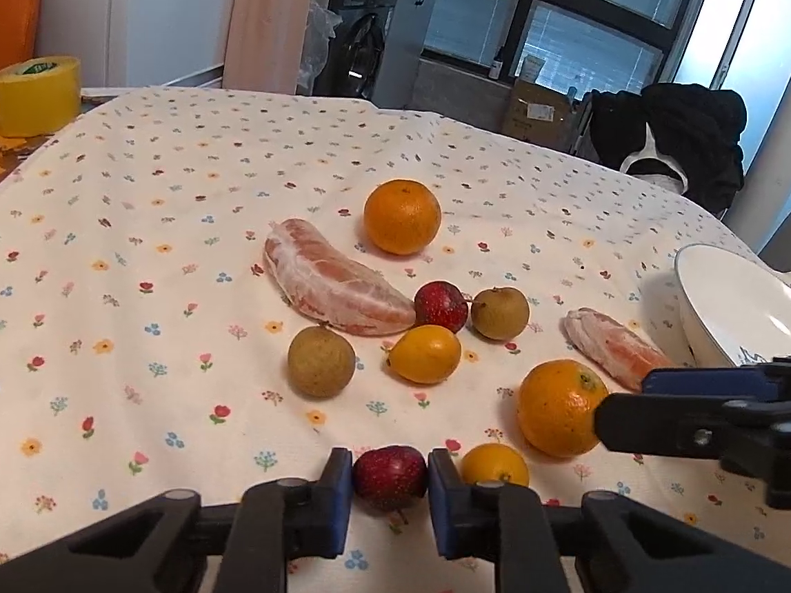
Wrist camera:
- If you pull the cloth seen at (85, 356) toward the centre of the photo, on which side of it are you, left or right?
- Right
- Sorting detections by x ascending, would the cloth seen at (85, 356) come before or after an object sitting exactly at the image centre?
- Before
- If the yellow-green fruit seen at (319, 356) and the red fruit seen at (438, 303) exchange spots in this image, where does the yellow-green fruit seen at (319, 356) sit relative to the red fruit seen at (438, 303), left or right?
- Right
